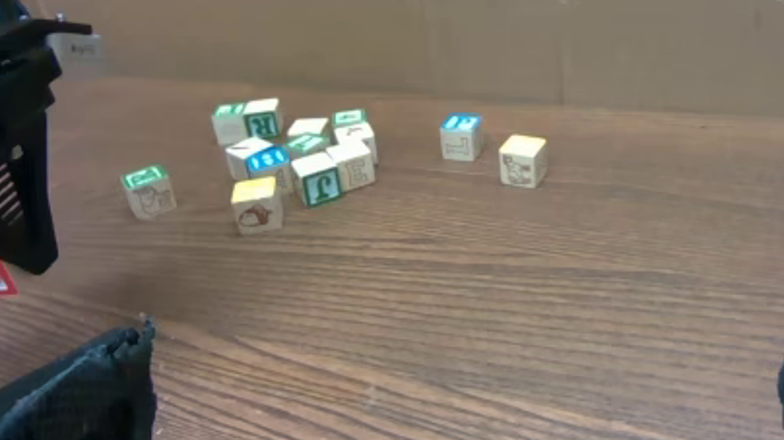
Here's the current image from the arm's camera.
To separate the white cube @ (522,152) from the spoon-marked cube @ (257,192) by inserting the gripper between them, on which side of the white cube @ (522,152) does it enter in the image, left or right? left
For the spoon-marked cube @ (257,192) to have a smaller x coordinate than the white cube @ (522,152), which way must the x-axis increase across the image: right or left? right
